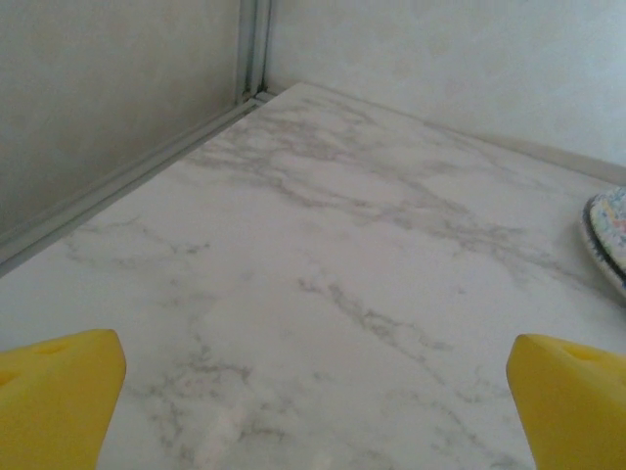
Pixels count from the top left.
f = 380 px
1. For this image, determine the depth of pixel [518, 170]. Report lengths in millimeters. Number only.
418
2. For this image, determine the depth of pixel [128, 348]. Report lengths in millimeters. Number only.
187
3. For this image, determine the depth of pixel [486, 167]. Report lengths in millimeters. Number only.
408
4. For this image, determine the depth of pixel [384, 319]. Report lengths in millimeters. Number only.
228
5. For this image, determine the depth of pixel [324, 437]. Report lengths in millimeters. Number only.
171
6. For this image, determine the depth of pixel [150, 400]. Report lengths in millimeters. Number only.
170
